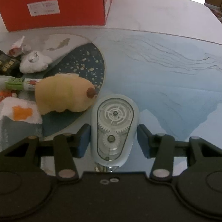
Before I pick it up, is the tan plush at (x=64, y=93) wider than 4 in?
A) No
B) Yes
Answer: A
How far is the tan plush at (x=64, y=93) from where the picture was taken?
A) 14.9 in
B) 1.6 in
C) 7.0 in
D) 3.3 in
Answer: C
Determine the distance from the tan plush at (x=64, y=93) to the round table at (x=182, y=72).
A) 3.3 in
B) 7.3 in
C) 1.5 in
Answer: B
